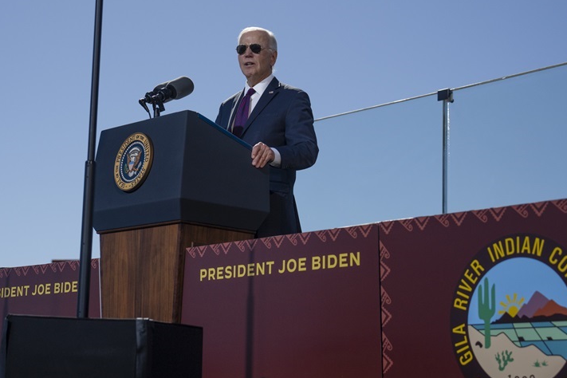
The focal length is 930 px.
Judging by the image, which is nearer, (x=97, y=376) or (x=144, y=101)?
(x=97, y=376)

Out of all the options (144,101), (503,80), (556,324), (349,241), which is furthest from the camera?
(503,80)

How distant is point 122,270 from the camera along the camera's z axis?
3.74 m

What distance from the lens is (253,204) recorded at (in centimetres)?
381

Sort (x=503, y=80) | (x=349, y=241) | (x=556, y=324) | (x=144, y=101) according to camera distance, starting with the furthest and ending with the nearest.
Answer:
(x=503, y=80), (x=144, y=101), (x=349, y=241), (x=556, y=324)

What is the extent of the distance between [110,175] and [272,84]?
3.03 ft

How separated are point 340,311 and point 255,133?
1.29m

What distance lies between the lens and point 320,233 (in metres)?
3.21

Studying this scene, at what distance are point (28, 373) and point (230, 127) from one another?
1.77 metres

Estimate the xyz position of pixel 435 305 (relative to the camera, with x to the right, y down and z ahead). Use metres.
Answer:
(0.46, 0.35, 2.85)

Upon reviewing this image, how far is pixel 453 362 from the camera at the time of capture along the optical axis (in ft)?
9.13

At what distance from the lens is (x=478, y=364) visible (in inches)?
107

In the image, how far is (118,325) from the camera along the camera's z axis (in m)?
2.84

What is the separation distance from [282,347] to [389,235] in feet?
1.91

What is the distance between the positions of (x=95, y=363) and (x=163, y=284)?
814 millimetres

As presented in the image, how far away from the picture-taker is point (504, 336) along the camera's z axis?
268 cm

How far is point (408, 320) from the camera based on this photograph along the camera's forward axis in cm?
291

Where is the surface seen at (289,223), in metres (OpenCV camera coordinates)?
(0.03, 0.15, 4.09)

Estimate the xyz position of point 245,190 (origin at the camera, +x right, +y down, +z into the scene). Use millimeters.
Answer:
(-155, 8, 3751)

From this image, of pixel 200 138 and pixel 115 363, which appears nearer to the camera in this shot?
pixel 115 363

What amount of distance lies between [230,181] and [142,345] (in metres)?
1.01

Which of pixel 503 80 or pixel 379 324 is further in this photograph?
pixel 503 80

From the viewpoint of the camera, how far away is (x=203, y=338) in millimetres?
3520
